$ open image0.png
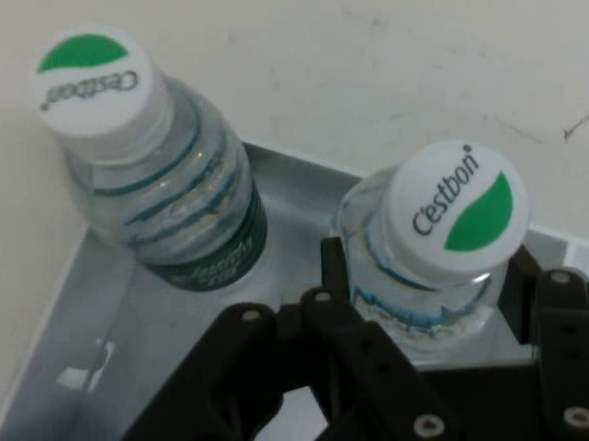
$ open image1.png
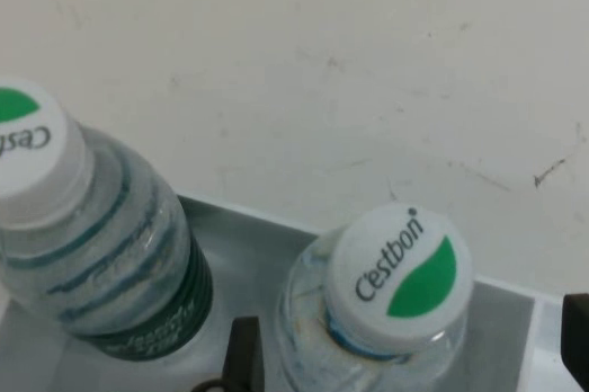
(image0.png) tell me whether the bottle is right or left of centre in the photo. Left.
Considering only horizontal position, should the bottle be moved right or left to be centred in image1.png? Right.
